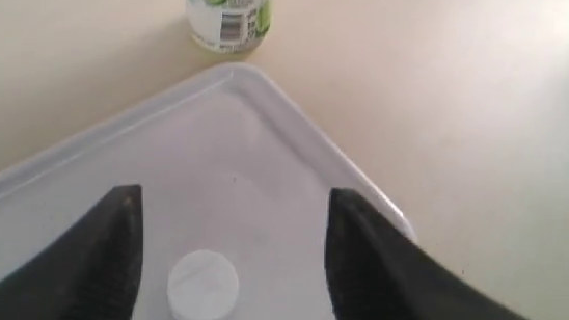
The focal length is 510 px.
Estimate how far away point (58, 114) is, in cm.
33.8
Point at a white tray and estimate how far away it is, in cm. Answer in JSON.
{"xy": [247, 133], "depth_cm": 33.7}
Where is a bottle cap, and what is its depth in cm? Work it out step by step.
Pixel: (202, 289)
Opposite edges: (168, 284), (237, 297)
Size in the image = sqrt((237 - 168)^2 + (297 - 284)^2) = 70 px
Actual size: about 3.7 cm
Depth = focal length * actual size / size in the image = 510 * 3.7 / 70 = 27.0 cm
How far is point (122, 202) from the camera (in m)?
0.105
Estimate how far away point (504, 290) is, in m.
0.283
